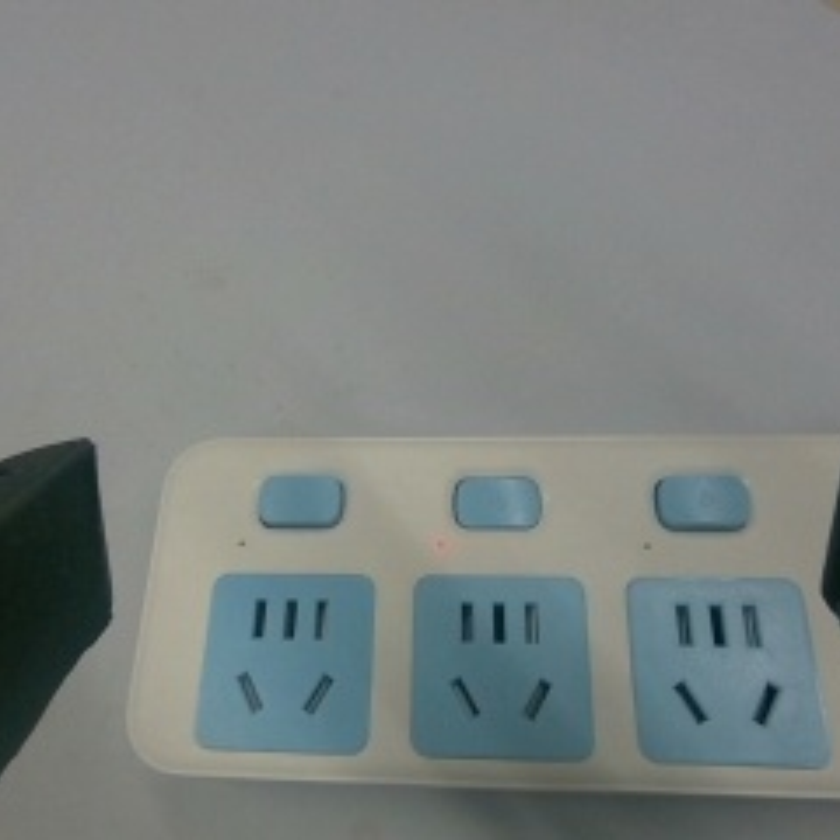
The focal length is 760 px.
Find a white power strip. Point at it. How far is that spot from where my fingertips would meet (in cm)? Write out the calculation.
Where the fingertips would meet: at (458, 463), depth ≈ 11.2 cm
White power strip: at (474, 614), depth ≈ 15.1 cm
Ahead = object depth - fingertip depth = 15.1 - 11.2 = 3.9 cm
Right of the fingertips ≈ 0.6 cm
Down from the fingertips ≈ 3.2 cm
Distance = sqrt(ahead^2 + right^2 + down^2) = sqrt(3.9^2 + 0.6^2 + 3.2^2) = 5.1 cm
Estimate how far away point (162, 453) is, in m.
0.205
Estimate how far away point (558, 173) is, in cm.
23.2
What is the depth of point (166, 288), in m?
0.227
